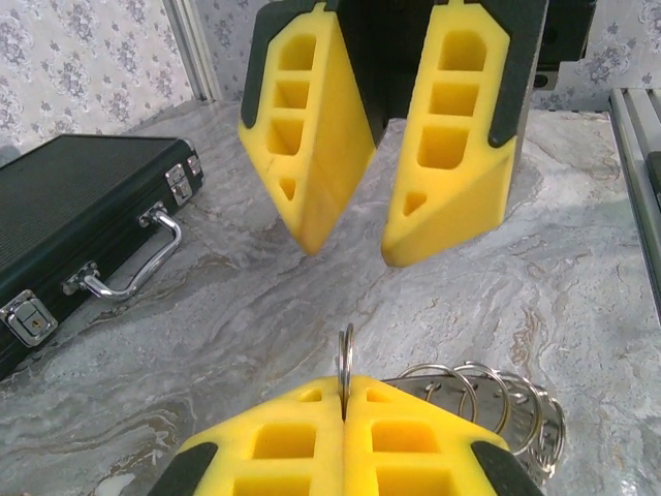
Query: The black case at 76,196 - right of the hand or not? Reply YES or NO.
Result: NO.
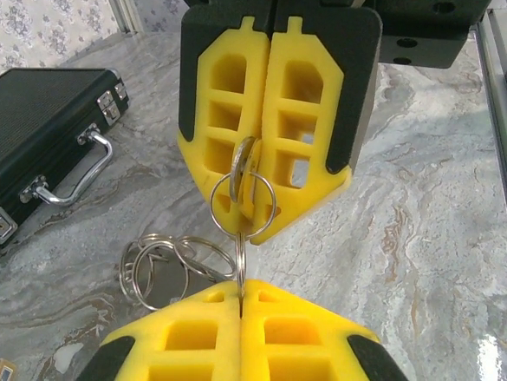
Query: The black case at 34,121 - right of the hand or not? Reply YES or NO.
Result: NO.
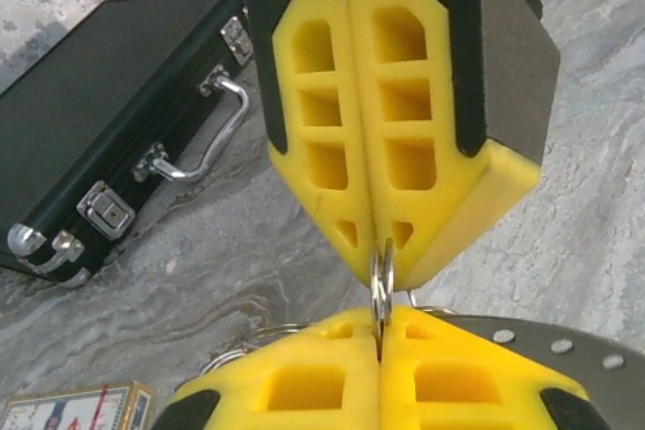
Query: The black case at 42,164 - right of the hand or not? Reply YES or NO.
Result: NO.
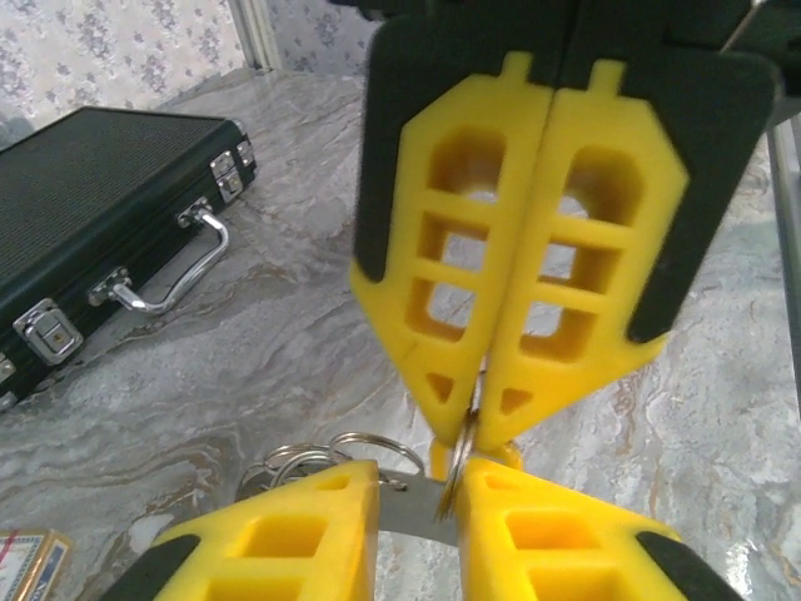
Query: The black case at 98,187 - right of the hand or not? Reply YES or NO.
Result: NO.
